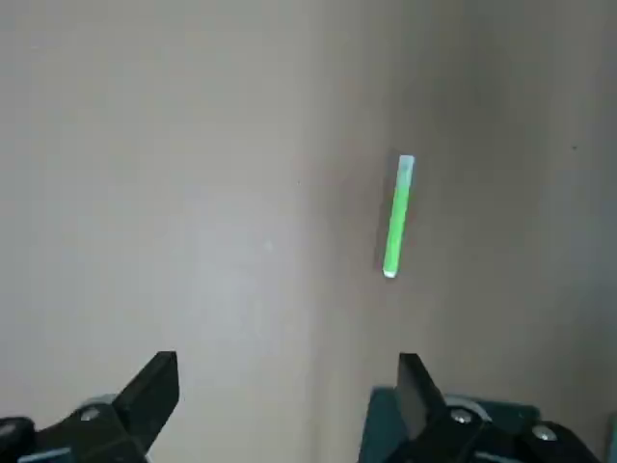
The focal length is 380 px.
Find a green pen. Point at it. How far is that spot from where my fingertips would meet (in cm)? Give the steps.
Where the fingertips would meet: at (290, 358), depth ~ 15.6 cm
Green pen: at (406, 161), depth ~ 40.1 cm
Ahead = object depth - fingertip depth = 40.1 - 15.6 = 24.5 cm
Right of the fingertips ~ 11.1 cm
Down from the fingertips ~ -13.1 cm
Total distance = sqrt(ahead**2 + right**2 + down**2) = sqrt(24.5**2 + 11.1**2 + (-13.1)**2) = 29.9 cm
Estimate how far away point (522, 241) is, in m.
0.417
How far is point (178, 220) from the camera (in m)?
0.418
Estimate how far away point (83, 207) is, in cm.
41.6
